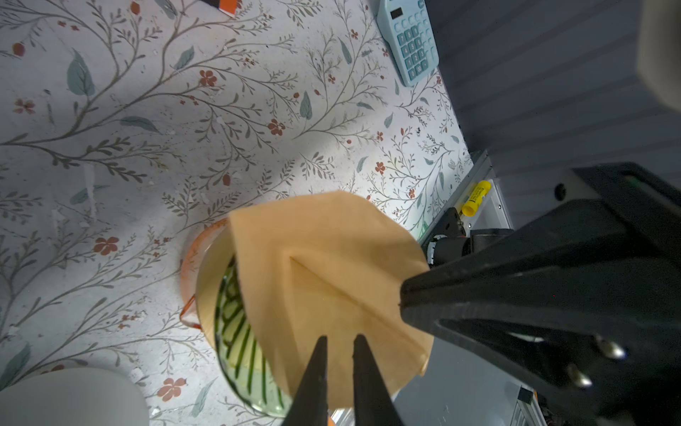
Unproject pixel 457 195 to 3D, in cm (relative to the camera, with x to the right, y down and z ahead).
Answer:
(23.5, -3.4, 48.1)

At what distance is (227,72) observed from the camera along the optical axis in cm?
24.5

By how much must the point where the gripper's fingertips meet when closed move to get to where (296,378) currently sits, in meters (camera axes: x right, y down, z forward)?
(-0.017, 0.011, 0.002)

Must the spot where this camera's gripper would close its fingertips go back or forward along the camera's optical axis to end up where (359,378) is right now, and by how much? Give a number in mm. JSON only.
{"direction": "back", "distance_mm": 22}

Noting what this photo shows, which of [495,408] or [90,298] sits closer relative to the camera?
[90,298]

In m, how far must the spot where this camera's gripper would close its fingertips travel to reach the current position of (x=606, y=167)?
0.134

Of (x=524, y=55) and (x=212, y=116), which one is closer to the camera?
(x=212, y=116)

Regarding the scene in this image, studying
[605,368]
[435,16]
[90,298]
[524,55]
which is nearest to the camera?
[605,368]

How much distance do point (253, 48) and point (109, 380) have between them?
11.80 inches

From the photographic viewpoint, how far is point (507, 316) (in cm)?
8.2

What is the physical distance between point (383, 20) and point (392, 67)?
6.1 centimetres

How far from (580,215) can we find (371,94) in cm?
32.3

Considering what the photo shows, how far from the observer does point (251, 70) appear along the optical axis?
0.852 feet

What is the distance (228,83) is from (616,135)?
0.614 metres

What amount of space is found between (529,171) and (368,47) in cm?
43.7

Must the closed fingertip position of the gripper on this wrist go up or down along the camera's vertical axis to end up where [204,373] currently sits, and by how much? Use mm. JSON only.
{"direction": "down", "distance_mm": 86}

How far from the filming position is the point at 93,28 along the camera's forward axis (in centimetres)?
19.0

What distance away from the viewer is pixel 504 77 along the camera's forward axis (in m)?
0.470

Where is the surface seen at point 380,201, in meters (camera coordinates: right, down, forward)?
(0.060, -0.016, 0.360)

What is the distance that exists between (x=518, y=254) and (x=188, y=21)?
1.026ft

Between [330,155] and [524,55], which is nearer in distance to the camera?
[330,155]

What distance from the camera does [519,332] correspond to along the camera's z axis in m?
0.103

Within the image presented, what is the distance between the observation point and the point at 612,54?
14.47 inches

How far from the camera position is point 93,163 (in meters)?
0.185

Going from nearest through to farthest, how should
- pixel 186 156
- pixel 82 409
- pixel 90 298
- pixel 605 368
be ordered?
pixel 605 368, pixel 82 409, pixel 90 298, pixel 186 156

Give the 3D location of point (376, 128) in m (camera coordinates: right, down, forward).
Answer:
(0.054, -0.120, 0.362)

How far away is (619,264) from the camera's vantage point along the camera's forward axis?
0.238 ft
